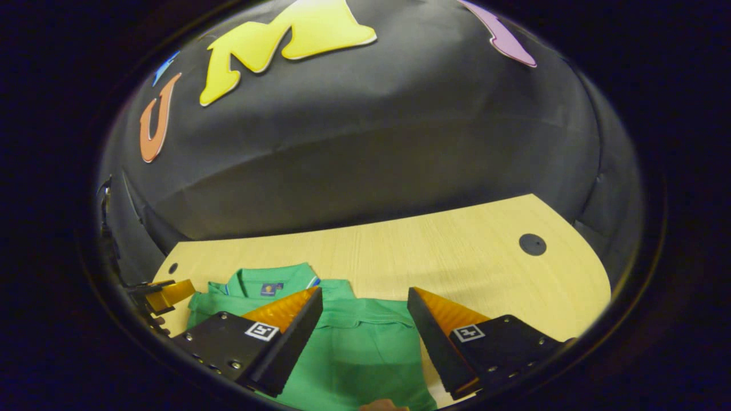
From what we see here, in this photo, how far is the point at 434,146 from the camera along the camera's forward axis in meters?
0.27

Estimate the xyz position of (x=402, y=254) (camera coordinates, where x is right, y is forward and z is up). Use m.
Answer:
(0.052, 0.252, -0.073)

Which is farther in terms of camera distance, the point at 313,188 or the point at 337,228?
the point at 337,228

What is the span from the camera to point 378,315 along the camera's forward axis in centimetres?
17.4

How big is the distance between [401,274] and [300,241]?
0.19 metres

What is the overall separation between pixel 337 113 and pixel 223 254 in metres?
0.40

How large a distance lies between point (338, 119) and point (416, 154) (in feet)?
0.44

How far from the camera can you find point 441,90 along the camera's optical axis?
0.21 meters

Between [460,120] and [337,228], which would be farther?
[337,228]

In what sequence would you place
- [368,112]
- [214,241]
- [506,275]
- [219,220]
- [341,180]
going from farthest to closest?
[214,241], [219,220], [341,180], [368,112], [506,275]

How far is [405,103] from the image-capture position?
22.2 centimetres

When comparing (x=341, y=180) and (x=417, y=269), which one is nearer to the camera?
(x=417, y=269)

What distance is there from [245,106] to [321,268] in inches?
12.75

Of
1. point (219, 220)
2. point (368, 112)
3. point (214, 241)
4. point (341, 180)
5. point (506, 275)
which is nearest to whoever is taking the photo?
point (506, 275)

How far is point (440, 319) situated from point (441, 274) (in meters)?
0.13

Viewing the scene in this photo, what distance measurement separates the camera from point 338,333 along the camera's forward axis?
15.6 centimetres

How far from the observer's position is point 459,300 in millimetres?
167

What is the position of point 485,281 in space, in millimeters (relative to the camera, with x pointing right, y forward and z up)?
(149, 178, -102)

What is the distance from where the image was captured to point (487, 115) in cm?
22.9

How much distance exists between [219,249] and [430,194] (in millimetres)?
494

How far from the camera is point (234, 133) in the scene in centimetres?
22.5

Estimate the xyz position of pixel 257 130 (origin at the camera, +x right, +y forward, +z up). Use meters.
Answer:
(-0.175, 0.229, 0.145)

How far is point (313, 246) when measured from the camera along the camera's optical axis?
300 mm
